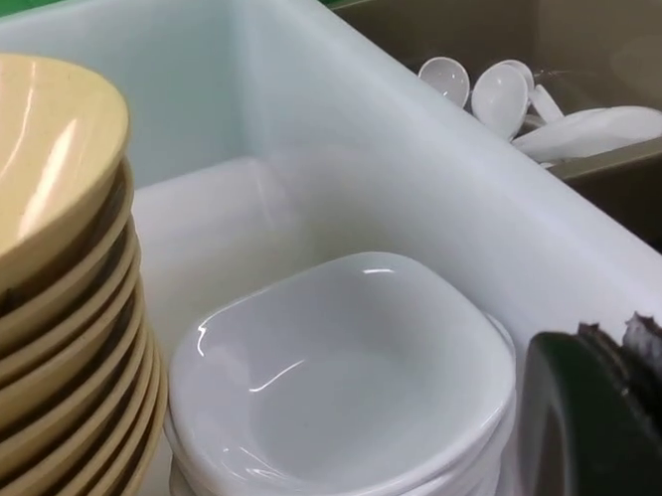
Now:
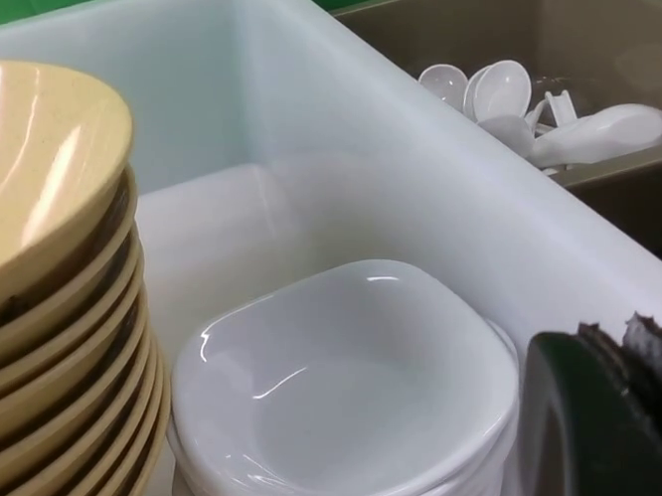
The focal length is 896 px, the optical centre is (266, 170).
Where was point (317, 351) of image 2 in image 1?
[315, 344]
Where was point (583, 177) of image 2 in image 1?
[581, 170]
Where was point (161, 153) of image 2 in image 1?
[159, 147]
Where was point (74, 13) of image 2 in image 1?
[70, 6]
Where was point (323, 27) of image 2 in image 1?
[320, 20]
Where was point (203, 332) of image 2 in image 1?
[200, 325]
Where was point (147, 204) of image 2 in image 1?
[144, 197]
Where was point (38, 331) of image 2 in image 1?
[34, 324]
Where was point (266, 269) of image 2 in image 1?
[264, 263]
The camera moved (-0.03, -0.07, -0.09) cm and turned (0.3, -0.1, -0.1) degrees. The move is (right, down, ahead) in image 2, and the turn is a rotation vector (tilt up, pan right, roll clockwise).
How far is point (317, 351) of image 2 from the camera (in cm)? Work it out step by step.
Same point in image 1: (315, 344)
Lens distortion: small
Corrected for the turn = (315, 344) rotated by (-0.3, 0.1, 0.1) degrees = (316, 349)
Shift in y = 349 - 351 = -2 px, too small to triangulate
Estimated depth ≈ 37.1 cm
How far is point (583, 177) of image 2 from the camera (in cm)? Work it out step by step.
Same point in image 1: (581, 170)
Lens distortion: small
Corrected for the turn = (581, 170) rotated by (-0.3, 0.1, 0.1) degrees = (583, 175)
Shift in y = 175 - 177 = -2 px, too small to triangulate
Estimated depth ≈ 45.1 cm
